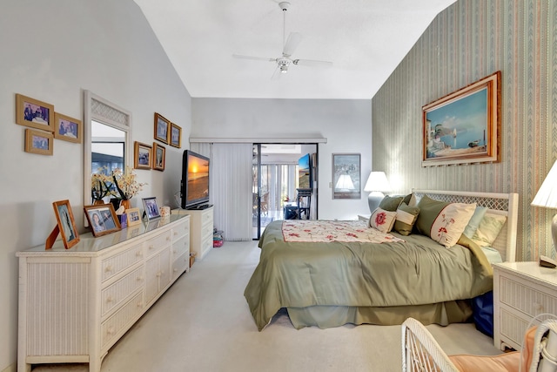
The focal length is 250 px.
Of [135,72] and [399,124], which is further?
[399,124]

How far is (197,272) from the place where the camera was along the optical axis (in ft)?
10.7

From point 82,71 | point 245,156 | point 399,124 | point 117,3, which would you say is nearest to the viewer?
point 82,71

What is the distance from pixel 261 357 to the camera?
1707mm

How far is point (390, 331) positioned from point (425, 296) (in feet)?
1.29

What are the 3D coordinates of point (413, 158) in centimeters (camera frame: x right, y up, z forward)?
(194, 39, 356)

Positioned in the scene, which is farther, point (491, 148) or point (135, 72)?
point (135, 72)

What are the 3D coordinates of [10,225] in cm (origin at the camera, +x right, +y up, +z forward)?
(-162, -24, 151)

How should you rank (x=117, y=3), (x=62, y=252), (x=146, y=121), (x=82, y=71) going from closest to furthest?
(x=62, y=252) < (x=82, y=71) < (x=117, y=3) < (x=146, y=121)

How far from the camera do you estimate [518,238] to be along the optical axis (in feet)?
6.94

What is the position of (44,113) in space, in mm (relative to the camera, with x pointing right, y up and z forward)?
(-1626, 503, 1733)

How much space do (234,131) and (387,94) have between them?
110 inches

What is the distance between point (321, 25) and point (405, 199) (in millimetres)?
2410

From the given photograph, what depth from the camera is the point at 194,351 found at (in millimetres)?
1764

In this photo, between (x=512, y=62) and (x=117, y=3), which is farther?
(x=117, y=3)

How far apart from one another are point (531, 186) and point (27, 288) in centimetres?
364

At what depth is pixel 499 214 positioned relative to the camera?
220cm

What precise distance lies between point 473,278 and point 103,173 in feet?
10.9

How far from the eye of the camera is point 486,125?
2387 millimetres

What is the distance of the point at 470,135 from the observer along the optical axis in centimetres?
258

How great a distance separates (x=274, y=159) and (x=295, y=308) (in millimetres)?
6896

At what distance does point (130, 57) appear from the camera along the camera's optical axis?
2.77 metres

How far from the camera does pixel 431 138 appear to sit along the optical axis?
10.4ft
